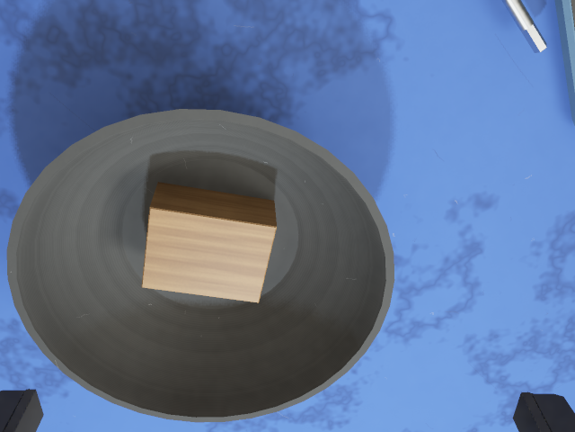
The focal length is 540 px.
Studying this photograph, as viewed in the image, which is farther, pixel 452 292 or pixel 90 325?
pixel 452 292

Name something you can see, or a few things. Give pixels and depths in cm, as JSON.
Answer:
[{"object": "block", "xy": [207, 242], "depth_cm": 19.2}, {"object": "bowl", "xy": [188, 335], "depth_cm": 23.0}]

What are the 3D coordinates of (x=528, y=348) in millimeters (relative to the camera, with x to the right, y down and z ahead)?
(117, 64, 263)

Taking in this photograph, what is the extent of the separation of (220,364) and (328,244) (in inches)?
2.80

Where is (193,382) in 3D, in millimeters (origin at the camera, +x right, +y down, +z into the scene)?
(-39, 70, 224)

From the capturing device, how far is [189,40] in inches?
7.14

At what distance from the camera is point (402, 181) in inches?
8.40

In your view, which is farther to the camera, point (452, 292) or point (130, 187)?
point (452, 292)

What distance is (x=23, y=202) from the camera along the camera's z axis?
164 mm

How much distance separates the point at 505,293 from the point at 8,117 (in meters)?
0.218

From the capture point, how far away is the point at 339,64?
0.620 feet

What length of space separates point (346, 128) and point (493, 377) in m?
0.157

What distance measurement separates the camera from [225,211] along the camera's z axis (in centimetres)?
19.3

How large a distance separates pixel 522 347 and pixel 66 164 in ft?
0.730

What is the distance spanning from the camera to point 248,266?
19.9 centimetres

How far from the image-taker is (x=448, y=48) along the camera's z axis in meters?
0.189

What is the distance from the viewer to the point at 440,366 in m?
0.266
